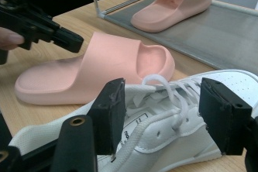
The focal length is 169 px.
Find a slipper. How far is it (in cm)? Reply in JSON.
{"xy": [101, 66], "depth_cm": 22.3}
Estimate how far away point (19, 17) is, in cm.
22.6
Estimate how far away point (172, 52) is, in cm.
34.6
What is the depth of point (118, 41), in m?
0.25
